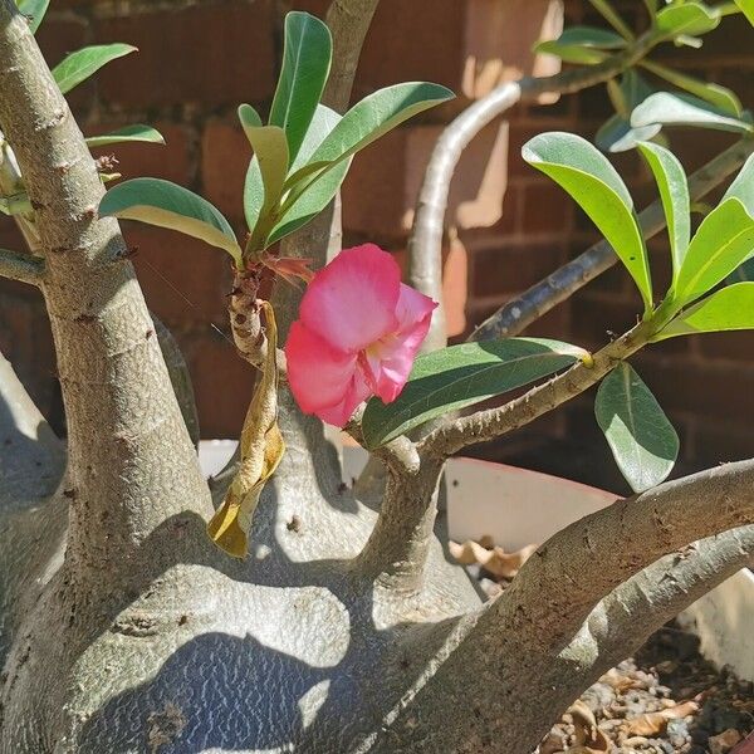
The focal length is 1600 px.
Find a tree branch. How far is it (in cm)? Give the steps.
Pixel: (454, 152)
Edges: (409, 275), (647, 34)
Size in pixels = √((647 − 409)² + (275 − 34)²) = 339 px
Real size ≈ 18.9 cm
Depth = focal length × real size / size in pixels = 1600 × 18.9 / 339 = 89.2 cm
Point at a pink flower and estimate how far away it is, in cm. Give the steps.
Pixel: (355, 334)
Edges: (318, 416), (390, 255)
Size in pixels = √((390 − 318)² + (416 − 255)²) = 176 px
Real size ≈ 6.3 cm
Depth = focal length × real size / size in pixels = 1600 × 6.3 / 176 = 57.3 cm
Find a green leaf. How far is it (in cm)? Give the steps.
Pixel: (465, 381)
Edges: (362, 421), (581, 348)
Size in pixels = √((581 − 362)² + (421 − 348)²) = 231 px
Real size ≈ 9.3 cm
Depth = focal length × real size / size in pixels = 1600 × 9.3 / 231 = 64.4 cm
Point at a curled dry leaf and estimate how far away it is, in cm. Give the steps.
Pixel: (253, 458)
Edges: (233, 556), (268, 302)
Size in pixels = √((268 − 233)² + (556 − 302)²) = 256 px
Real size ≈ 9.9 cm
Depth = focal length × real size / size in pixels = 1600 × 9.9 / 256 = 61.9 cm
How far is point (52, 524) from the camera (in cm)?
80.5
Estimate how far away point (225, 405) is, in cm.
130.0
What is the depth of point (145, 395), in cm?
67.0
